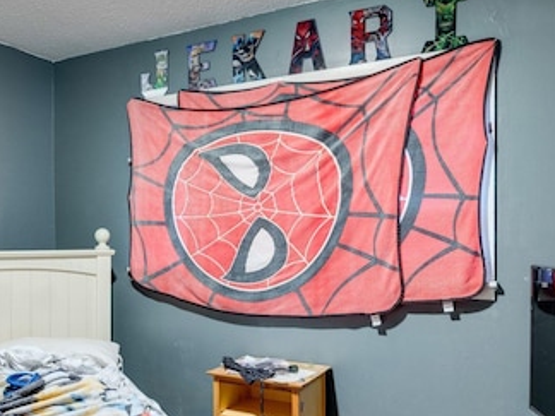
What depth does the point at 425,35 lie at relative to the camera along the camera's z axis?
2.40 meters

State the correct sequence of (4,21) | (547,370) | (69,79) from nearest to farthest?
(547,370), (4,21), (69,79)

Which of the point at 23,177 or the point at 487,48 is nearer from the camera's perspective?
the point at 487,48

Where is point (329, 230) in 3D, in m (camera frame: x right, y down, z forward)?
(0.24, 0.11, 2.48)

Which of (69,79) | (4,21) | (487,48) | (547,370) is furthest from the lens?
(69,79)

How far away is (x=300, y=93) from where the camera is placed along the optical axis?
2569 mm

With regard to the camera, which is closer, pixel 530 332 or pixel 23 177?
pixel 530 332

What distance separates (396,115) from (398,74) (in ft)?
0.59

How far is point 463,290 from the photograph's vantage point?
2239mm

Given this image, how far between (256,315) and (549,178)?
1455mm

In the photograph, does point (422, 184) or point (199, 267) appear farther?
point (199, 267)

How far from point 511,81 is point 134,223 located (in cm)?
204

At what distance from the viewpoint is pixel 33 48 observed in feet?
10.3

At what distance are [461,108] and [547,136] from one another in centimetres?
35

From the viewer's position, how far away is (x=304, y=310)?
2515mm

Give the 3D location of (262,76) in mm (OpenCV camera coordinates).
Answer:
(-87, -679, 2732)

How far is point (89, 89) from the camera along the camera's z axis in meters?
3.25

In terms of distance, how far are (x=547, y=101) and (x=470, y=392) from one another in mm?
1250

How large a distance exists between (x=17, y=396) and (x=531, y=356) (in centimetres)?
189

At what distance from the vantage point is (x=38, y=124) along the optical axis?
10.7 feet

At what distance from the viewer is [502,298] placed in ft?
7.35

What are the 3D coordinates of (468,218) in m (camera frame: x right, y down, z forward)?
(0.79, 0.05, 2.25)

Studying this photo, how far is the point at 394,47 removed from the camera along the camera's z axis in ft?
8.06
